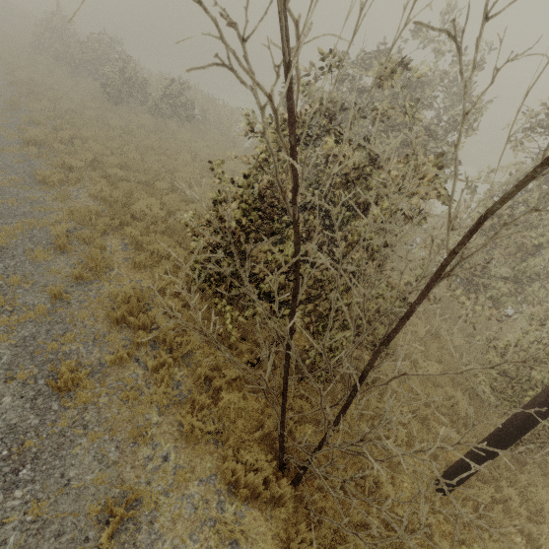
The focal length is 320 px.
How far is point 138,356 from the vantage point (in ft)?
21.3

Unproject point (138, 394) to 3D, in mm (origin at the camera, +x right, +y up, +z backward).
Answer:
(-2453, -2154, -5831)

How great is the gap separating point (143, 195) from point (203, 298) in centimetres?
525

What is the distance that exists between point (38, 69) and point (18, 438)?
2743 centimetres

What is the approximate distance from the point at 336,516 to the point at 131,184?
1140 centimetres

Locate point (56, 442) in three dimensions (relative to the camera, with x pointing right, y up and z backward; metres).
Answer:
(-3.34, -2.56, -5.00)

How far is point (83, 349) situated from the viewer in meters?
6.31

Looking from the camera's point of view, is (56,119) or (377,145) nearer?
(377,145)

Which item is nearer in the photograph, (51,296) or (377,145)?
(51,296)

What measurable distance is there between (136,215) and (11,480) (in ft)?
25.6

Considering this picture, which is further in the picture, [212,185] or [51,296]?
[212,185]

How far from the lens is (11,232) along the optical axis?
8.31 meters

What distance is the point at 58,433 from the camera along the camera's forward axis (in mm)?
5103

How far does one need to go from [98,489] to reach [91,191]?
30.6ft

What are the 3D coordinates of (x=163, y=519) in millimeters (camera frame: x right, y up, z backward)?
(-1556, -3421, -4601)

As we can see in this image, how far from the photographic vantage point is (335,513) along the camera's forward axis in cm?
531

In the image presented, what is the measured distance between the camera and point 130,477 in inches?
192

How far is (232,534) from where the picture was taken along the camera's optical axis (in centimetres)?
450

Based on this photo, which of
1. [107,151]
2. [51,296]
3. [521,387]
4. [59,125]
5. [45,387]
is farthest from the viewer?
[59,125]

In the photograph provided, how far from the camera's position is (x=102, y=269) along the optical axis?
322 inches

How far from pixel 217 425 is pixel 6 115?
705 inches

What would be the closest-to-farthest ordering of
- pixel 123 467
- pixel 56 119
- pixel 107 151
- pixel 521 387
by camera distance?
pixel 123 467, pixel 521 387, pixel 107 151, pixel 56 119
